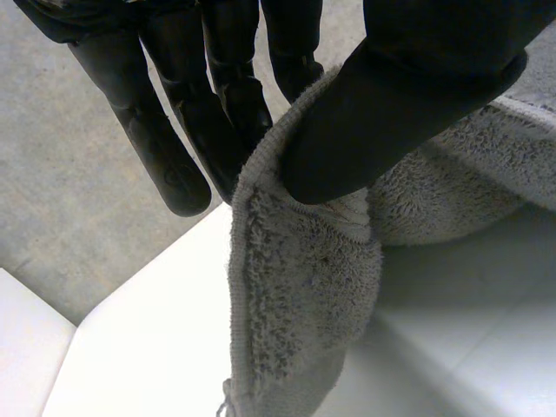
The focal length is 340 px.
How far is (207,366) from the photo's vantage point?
0.948ft

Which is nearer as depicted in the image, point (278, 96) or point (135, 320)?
point (135, 320)

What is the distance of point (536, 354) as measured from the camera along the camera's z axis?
14.2 cm

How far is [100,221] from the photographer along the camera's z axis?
0.598 metres

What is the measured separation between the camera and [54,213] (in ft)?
1.872

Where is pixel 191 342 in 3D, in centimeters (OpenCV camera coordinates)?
(-8.6, 12.9, 33.3)

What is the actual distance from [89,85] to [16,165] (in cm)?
17.2

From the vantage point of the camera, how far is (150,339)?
391 mm

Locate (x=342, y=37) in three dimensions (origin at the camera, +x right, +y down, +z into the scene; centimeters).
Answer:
(12.8, -34.8, 67.9)

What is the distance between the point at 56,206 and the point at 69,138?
0.382 ft

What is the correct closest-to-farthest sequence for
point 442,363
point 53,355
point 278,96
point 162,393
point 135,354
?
point 442,363 < point 162,393 < point 135,354 < point 53,355 < point 278,96

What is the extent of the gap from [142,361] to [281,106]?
0.500 m

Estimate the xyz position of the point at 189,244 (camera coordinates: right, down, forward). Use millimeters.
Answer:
(-150, 56, 576)

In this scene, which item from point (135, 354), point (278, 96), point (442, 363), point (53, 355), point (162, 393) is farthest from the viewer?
point (278, 96)

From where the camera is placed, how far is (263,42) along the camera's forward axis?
0.628m

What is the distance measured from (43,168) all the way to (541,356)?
0.655m

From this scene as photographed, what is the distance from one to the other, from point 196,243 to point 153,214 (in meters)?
0.127

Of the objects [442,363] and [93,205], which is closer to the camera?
[442,363]

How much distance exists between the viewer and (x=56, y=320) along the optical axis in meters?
0.567

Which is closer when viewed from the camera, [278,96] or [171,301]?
[171,301]

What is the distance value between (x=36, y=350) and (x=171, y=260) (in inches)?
8.69

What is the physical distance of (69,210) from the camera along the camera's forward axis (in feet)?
1.896

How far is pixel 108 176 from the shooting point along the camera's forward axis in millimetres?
587
